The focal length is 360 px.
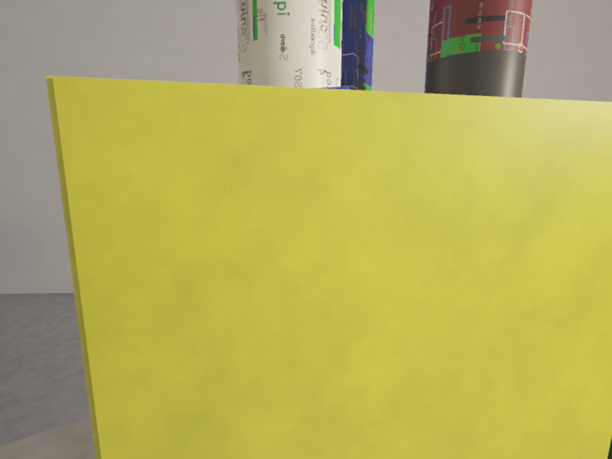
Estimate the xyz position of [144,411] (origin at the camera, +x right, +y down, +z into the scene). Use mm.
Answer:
(-95, 108, 211)

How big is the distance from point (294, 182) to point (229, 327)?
94mm

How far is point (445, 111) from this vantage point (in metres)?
0.218

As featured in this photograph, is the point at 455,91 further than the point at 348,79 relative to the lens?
No

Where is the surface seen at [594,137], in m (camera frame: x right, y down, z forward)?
(0.199, -0.064, 0.247)

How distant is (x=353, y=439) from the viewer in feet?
0.819

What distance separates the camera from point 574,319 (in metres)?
0.275

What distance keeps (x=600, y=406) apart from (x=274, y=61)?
15.26 inches

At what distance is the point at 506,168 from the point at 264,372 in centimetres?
20.5

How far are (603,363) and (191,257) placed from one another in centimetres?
33.4

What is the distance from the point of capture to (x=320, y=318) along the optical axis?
226 millimetres

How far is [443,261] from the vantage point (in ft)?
0.782

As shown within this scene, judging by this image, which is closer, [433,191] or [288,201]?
[288,201]

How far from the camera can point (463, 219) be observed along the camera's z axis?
236mm

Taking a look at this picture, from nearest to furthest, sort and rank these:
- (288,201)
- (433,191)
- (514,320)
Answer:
1. (288,201)
2. (433,191)
3. (514,320)

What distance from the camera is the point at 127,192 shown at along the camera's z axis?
0.612 ft

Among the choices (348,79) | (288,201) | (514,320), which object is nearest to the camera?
(288,201)

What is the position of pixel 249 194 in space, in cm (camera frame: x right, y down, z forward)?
(-3.2, -2.0, 20.1)

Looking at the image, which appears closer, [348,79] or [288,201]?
[288,201]

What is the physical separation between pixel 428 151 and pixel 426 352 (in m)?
0.137

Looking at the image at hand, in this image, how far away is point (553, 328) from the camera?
272mm

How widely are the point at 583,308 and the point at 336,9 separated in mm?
300

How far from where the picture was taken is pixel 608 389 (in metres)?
0.299
